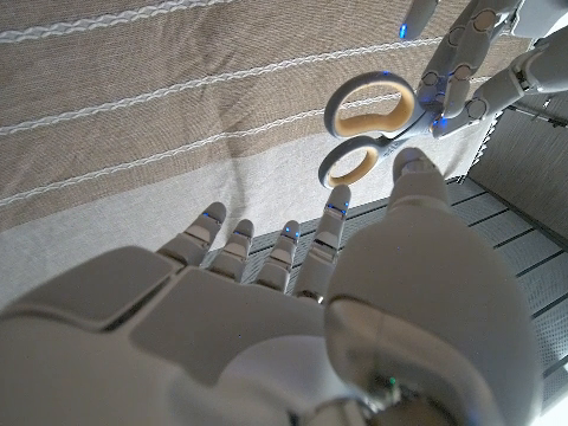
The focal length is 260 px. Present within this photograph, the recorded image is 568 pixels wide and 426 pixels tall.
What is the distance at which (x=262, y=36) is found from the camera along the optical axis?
49.6cm

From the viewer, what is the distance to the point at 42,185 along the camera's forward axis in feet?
1.766

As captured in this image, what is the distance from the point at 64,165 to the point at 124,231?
183 millimetres

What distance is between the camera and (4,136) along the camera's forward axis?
1.551 ft

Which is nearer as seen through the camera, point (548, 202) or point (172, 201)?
point (172, 201)

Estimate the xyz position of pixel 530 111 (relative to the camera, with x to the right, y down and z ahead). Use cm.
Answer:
(154.8, -58.5, 155.3)

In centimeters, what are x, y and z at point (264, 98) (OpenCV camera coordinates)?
(-3.8, -22.0, 56.4)

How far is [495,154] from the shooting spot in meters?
1.836

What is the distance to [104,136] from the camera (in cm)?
52.0

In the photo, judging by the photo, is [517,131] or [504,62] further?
[517,131]

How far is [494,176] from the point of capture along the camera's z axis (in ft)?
6.206

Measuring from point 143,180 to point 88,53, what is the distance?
0.226m

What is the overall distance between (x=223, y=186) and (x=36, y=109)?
1.109 ft

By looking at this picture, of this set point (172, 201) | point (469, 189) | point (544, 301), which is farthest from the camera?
point (469, 189)

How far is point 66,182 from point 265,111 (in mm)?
412

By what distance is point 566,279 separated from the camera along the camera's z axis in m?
1.380

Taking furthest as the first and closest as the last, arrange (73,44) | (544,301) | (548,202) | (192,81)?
(548,202) → (544,301) → (192,81) → (73,44)

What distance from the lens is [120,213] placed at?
62.7cm

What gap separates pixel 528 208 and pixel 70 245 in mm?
2439

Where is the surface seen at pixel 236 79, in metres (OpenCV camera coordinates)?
(-0.090, -0.237, 0.526)

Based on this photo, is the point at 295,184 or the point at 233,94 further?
the point at 295,184

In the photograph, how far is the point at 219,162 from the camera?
62.8cm

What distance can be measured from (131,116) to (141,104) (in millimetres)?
28
